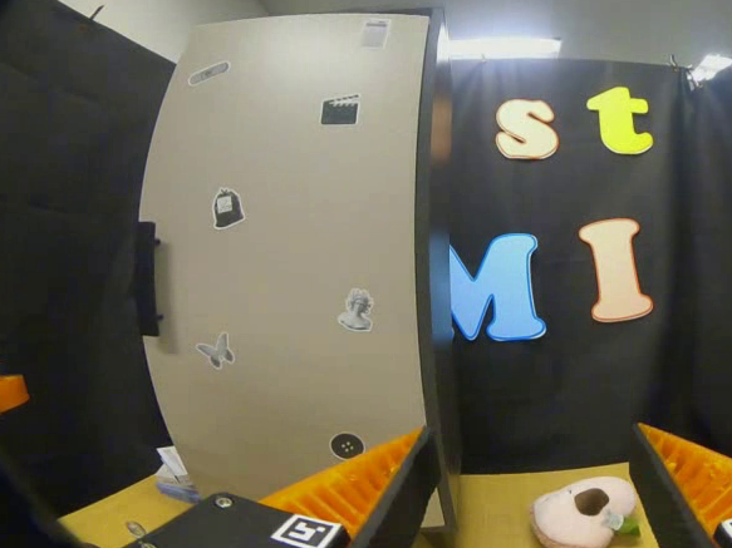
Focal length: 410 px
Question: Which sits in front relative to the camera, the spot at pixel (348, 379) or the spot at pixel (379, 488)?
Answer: the spot at pixel (379, 488)

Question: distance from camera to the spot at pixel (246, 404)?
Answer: about 50.2cm

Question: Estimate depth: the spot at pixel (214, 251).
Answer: about 51.0cm

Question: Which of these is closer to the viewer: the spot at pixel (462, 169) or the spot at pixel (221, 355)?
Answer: the spot at pixel (221, 355)

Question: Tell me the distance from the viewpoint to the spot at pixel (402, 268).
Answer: about 44.3cm

